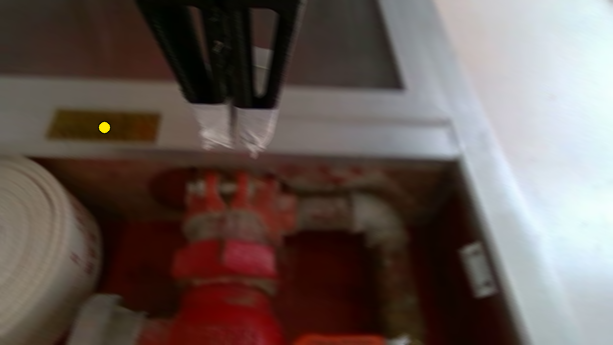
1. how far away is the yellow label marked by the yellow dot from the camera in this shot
around 361 mm
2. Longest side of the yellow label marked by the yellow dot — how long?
around 93 mm
